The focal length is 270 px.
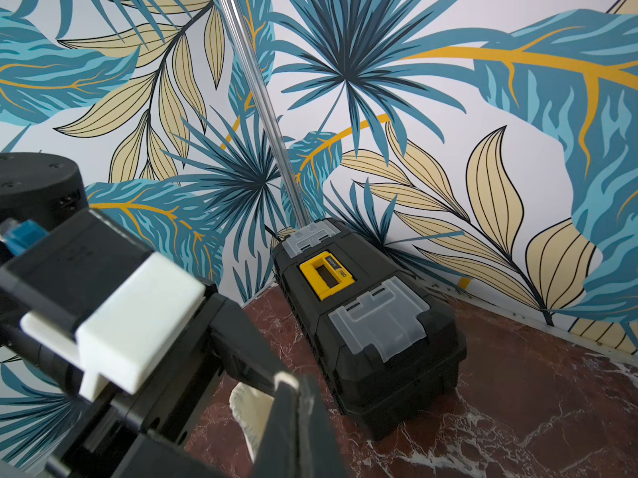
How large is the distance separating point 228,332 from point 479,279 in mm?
605

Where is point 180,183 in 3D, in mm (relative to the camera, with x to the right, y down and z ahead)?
(-362, -135, 667)

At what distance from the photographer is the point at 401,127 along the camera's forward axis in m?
0.546

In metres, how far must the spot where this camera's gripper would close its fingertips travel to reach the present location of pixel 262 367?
0.053

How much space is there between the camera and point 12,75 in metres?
0.432

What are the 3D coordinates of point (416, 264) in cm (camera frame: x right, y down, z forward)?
(24.4, 5.9, 71.0)

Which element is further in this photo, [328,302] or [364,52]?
[364,52]

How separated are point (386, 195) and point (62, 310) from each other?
0.647m

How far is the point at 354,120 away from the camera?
0.612m

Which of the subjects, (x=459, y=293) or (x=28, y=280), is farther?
(x=459, y=293)

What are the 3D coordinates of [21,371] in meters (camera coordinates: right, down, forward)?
(-0.646, 0.268, 0.531)

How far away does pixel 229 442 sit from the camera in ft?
1.654

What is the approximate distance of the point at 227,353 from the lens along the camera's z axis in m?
0.150

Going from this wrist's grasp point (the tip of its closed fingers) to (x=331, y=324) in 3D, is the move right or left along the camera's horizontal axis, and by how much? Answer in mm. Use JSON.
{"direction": "right", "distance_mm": 26}

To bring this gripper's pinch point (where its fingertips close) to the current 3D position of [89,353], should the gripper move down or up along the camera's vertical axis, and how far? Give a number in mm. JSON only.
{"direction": "up", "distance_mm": 17}

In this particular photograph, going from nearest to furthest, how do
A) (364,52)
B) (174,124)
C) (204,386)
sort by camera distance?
(204,386)
(364,52)
(174,124)

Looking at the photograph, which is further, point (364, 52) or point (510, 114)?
point (364, 52)

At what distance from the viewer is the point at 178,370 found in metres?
0.125

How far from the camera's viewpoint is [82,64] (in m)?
0.493

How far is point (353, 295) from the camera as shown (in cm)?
46.0

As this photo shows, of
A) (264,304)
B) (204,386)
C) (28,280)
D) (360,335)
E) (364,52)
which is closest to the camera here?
(28,280)

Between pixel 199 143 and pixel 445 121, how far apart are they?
0.568 metres

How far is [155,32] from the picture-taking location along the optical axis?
56.5 cm

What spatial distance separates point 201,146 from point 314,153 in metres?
0.307

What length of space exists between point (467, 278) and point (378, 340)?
352mm

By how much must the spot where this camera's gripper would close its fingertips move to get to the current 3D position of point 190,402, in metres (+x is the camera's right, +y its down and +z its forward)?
(-0.069, 0.041, 0.058)

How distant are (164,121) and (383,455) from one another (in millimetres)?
767
